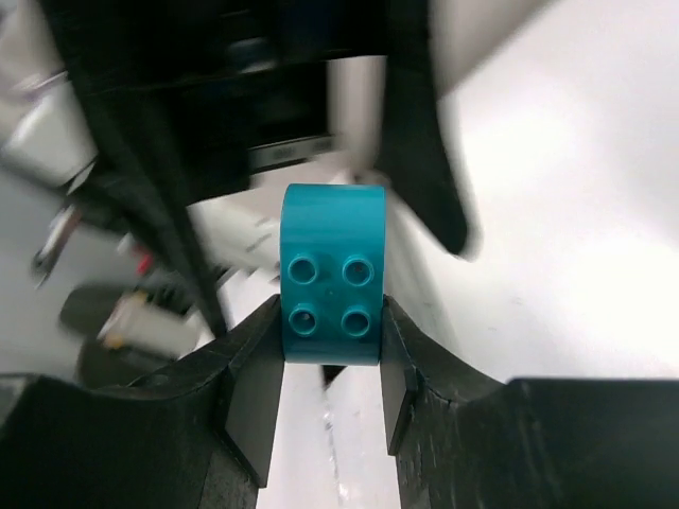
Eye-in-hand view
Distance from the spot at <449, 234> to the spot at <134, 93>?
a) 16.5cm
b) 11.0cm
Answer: b) 11.0cm
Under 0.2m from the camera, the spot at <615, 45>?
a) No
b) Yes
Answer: a) No
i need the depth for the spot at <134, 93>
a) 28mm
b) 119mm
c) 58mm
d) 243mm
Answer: b) 119mm
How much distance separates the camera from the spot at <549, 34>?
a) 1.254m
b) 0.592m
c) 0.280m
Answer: b) 0.592m
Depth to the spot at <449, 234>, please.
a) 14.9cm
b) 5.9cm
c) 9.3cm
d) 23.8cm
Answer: a) 14.9cm
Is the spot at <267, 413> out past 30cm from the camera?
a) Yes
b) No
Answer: b) No
